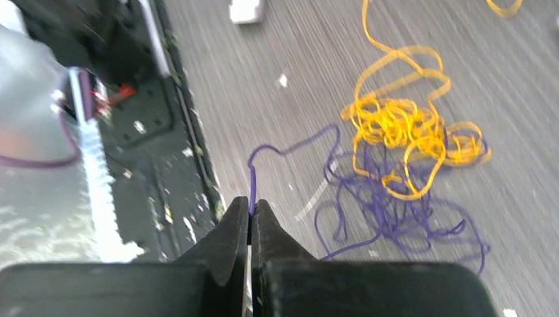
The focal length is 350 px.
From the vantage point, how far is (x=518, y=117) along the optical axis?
0.31m

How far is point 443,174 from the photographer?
1.017 feet

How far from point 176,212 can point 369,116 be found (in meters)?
0.21

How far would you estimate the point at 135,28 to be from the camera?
16.61 inches

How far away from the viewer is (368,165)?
324 mm

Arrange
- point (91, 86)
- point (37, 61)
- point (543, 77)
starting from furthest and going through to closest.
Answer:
point (37, 61) > point (91, 86) > point (543, 77)

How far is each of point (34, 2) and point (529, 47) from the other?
42.0 cm

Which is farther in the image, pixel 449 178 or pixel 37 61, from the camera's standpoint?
pixel 37 61

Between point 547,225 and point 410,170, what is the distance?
10.8 cm

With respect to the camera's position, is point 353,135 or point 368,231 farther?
point 353,135

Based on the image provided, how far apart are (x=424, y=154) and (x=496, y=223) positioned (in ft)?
0.26

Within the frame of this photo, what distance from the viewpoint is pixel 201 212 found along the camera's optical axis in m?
0.34

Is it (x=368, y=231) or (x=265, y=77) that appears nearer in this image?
(x=368, y=231)

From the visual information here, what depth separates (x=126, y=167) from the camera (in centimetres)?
37.0

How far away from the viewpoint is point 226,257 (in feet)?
0.27

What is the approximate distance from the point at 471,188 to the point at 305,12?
0.24 meters

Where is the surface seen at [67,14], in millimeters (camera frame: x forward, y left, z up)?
(271, 173, 117)

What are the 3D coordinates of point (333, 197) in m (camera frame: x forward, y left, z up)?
(0.323, -0.049, -0.036)

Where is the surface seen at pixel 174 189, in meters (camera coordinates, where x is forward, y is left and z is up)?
(0.355, 0.110, -0.032)

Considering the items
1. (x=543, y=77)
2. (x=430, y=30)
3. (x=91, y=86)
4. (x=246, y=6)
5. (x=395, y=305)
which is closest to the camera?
(x=395, y=305)

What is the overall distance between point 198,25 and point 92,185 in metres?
0.22

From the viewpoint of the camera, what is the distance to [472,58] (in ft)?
1.10

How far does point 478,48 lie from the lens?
0.34 meters
